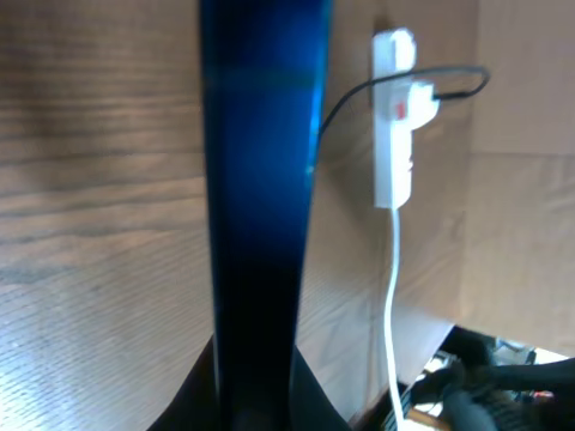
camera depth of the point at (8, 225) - 18.1cm
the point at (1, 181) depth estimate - 17.6cm
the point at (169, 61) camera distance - 24.2cm
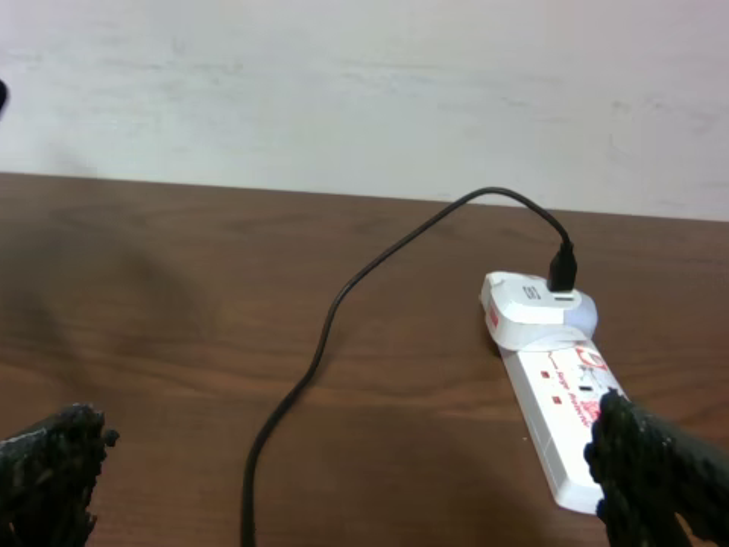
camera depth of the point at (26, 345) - 34.6cm
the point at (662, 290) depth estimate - 47.8cm
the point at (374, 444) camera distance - 30.0cm
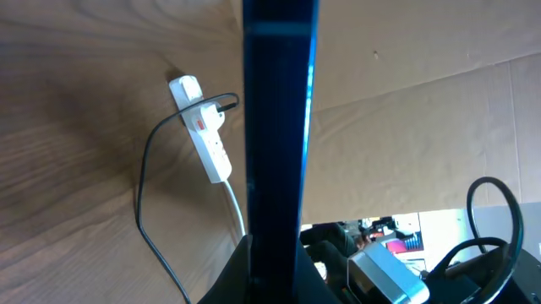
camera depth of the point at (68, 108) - 30.8cm
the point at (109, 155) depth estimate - 34.3cm
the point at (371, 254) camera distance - 16.6cm
